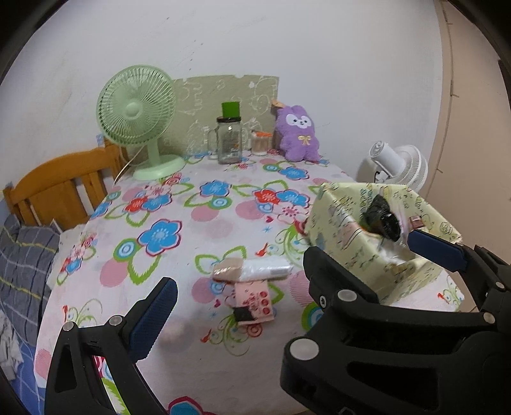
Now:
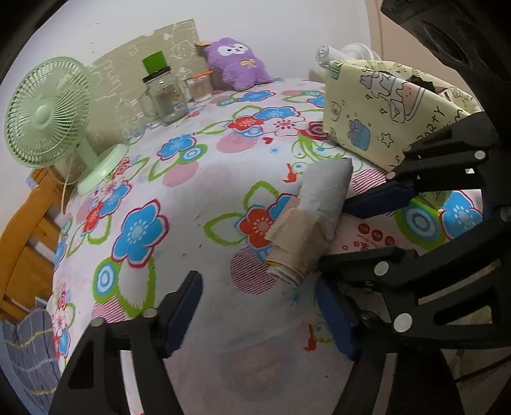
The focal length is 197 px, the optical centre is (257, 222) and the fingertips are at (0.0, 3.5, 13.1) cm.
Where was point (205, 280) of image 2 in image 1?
[179, 282]
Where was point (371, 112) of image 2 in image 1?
[329, 232]
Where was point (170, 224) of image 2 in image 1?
[180, 242]
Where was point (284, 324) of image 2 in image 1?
[199, 322]
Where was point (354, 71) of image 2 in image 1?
[328, 199]
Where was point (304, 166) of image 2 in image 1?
[274, 249]
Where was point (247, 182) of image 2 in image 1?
[235, 243]
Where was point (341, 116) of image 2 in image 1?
[315, 226]
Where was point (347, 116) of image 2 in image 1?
[318, 228]
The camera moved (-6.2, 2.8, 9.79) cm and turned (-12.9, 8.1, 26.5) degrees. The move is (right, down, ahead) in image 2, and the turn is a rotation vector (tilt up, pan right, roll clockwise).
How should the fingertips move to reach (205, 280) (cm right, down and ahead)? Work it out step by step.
In image 1: (179, 282)
Lens distortion: too large to triangulate
Depth by eye: about 14.0 cm
Right of the camera: about -3.9 cm
Down from the camera: about 4.4 cm
From the fingertips = (right, down, depth) - fingertips = (-3.9, 4.4, 14.0) - (0.0, 3.5, 13.1) = (-3.9, 0.9, 0.9) cm
Between the fingers? maybe
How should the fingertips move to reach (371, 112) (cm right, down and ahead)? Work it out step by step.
In image 1: (329, 232)
Lens distortion: too large to triangulate
Depth by eye: about 13.1 cm
Right of the camera: about 10.0 cm
Down from the camera: about -9.7 cm
From the fingertips = (right, down, depth) - fingertips = (10.0, -9.7, 13.1) - (0.0, 3.5, 13.1) = (10.0, -13.2, 0.0) cm
Between the fingers? no
